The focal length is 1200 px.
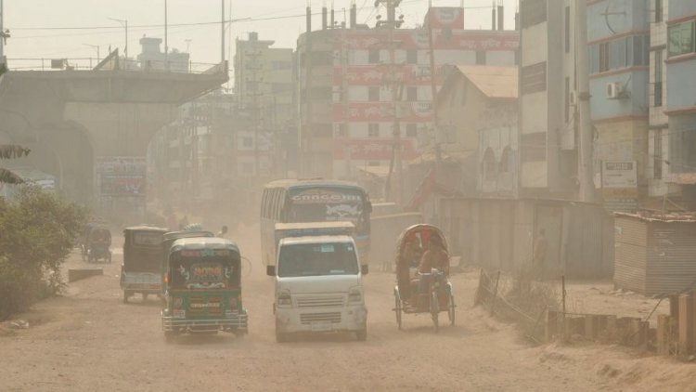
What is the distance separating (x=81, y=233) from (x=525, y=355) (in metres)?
21.7

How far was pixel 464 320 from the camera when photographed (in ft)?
92.1

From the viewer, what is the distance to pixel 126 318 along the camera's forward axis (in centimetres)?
3139

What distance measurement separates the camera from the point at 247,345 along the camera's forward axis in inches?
964

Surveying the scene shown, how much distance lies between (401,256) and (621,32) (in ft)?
82.9

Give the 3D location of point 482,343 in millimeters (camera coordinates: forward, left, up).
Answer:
(23906, -2679, -2938)

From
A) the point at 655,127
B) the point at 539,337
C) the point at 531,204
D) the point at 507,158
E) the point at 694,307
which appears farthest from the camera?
the point at 507,158

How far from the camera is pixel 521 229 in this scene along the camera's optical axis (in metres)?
40.5

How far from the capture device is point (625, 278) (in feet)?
105

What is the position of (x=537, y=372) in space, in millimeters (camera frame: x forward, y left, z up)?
(19547, -3100, -2888)

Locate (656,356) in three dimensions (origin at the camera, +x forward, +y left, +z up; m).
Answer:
(18.41, -4.75, -2.46)

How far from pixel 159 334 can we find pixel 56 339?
90.0 inches

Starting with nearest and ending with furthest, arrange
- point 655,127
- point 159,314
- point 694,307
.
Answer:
1. point 694,307
2. point 159,314
3. point 655,127

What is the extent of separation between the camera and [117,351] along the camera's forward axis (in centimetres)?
2328

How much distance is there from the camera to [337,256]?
25.4 metres

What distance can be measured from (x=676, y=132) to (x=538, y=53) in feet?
63.7

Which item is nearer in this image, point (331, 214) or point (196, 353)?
point (196, 353)

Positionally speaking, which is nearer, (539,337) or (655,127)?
(539,337)

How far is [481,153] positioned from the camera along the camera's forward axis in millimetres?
75438

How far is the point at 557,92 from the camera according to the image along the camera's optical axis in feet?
199

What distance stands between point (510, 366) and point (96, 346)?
8.73 metres

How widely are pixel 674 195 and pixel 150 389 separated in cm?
3084
